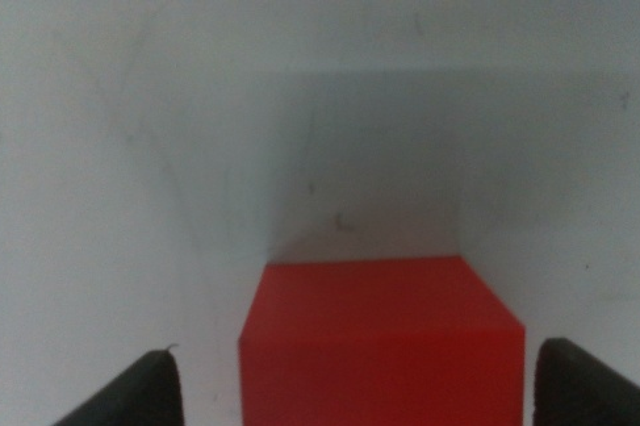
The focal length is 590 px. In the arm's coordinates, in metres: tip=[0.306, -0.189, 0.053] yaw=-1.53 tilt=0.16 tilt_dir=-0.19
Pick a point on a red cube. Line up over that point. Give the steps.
Red cube: pixel (381, 362)
Going straight down, the gripper lands at: (364, 382)
Gap right in the picture ≈ 0.002 m
Gap up in the picture ≈ 0.009 m
Picture right, in the arm's axes = (cos(yaw), sin(yaw)) = (cos(-1.53), sin(-1.53)) = (0.041, -0.999)
Picture up, in the arm's axes = (-sin(yaw), cos(yaw)) = (0.999, 0.041)
Move = gap right · picture right + gap up · picture up = 0.002 · (0.041, -0.999) + 0.009 · (0.999, 0.041) = (0.009, -0.002) m
Target = tip + move = (0.306, -0.189) + (0.009, -0.002) = (0.315, -0.191) m
Length of the move = √(0.009² + (-0.002)²) = 0.009 m
Already lined up (within 0.02 m)? 0.009 < 0.02, so yes
